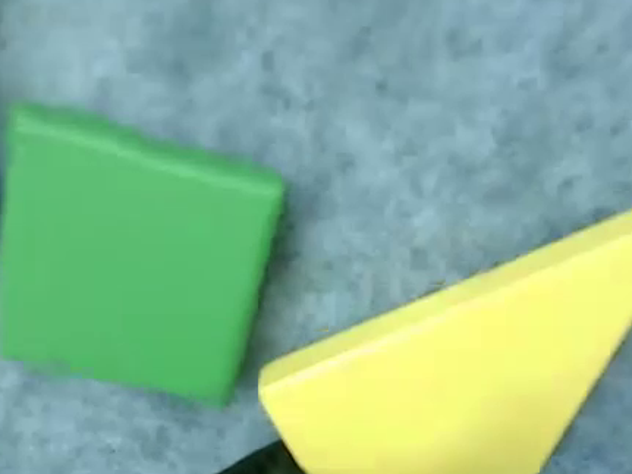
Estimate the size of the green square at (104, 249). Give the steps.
True span ≈ 3.3 cm
Edges: (3, 229), (260, 281)
Apparent span = √((260 - 3)² + (281 - 229)²) = 262 px
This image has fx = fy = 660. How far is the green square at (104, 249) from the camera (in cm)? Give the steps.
Depth = focal length × true span / apparent span = 660 × 3.3 / 262 = 8.3 cm
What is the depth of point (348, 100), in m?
0.090
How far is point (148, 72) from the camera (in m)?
0.088
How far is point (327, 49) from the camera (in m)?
0.087
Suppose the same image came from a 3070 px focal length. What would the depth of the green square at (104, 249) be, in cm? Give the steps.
Depth = focal length × true span / apparent span = 3070 × 3.3 / 262 = 38.7 cm
